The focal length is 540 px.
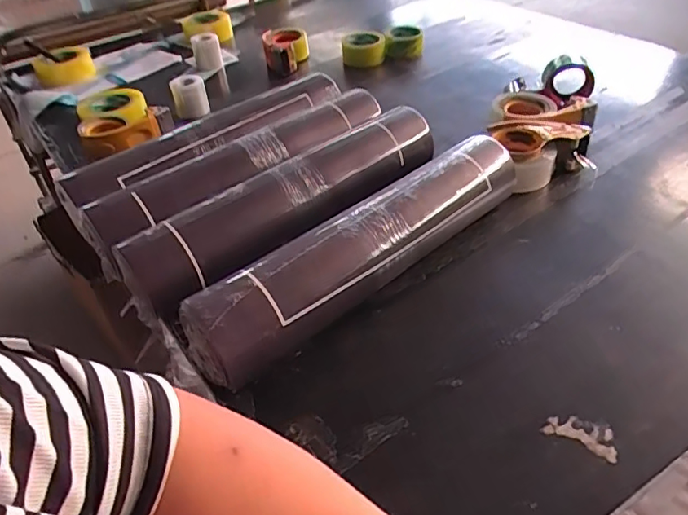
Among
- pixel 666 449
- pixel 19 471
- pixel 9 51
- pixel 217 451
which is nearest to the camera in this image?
pixel 19 471

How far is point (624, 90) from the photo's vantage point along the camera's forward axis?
1081mm

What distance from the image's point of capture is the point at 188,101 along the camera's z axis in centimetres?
115.3

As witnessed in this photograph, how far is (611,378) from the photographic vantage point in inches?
22.64

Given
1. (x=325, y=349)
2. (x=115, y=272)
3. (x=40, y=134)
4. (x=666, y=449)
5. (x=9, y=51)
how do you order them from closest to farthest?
(x=666, y=449), (x=325, y=349), (x=115, y=272), (x=40, y=134), (x=9, y=51)

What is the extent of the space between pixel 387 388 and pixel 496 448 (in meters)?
0.123

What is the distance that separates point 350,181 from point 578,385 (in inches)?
15.76

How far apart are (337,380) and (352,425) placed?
5.5 cm

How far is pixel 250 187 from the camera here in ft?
2.359

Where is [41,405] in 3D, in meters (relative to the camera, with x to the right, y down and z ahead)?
(-0.142, 0.069, 0.254)

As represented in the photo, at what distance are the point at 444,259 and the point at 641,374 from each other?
0.845ft

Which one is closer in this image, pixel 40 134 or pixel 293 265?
pixel 293 265

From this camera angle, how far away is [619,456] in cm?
50.5

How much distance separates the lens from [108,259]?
69.0cm

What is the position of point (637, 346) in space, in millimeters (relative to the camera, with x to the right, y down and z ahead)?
(326, 99, 601)

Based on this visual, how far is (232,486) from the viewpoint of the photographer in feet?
1.018

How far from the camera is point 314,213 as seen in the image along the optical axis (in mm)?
756

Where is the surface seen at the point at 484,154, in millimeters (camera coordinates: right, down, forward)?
(198, -145, 764)

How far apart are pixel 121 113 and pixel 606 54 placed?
1.020 metres

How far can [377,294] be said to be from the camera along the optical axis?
65.8 centimetres

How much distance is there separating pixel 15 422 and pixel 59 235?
1.240m

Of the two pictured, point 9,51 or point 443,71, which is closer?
point 443,71

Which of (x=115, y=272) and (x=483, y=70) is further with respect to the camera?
(x=483, y=70)
